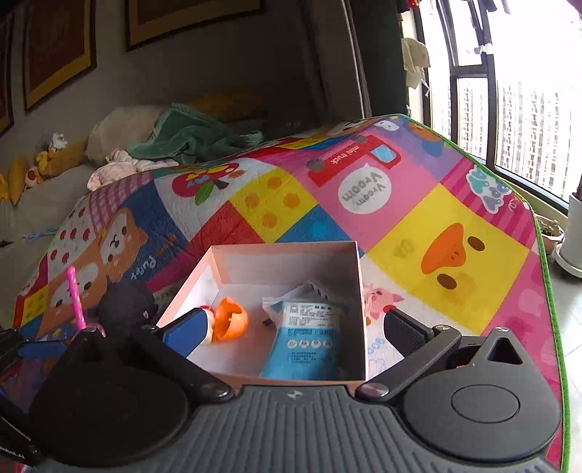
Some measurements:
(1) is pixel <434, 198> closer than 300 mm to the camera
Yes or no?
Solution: no
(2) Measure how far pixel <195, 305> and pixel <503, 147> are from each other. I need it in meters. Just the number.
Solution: 2.742
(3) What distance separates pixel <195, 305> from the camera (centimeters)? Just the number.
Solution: 30.9
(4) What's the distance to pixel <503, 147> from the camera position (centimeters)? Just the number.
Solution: 183.8
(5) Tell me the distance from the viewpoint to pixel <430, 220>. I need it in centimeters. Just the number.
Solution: 38.0
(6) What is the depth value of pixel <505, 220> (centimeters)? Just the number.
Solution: 34.8
